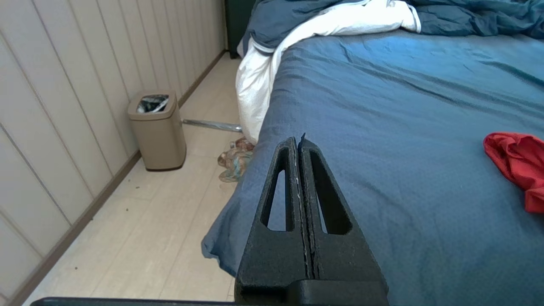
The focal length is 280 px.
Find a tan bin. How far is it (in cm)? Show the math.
Pixel: (158, 129)
Edge pixels: (150, 91), (164, 170)
Size in the image = sqrt((164 - 150)^2 + (170 - 91)^2) = 80 px
Physical size: about 31.5 cm
Distance from the camera = focal length * physical size / size in the image = 280 * 31.5 / 80 = 110.2 cm
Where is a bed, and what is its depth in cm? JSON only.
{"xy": [382, 106], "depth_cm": 53.0}
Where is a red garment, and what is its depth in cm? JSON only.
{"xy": [516, 163], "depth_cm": 38.8}
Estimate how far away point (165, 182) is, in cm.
106.1
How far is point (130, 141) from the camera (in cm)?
109.4
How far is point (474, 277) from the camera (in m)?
0.35
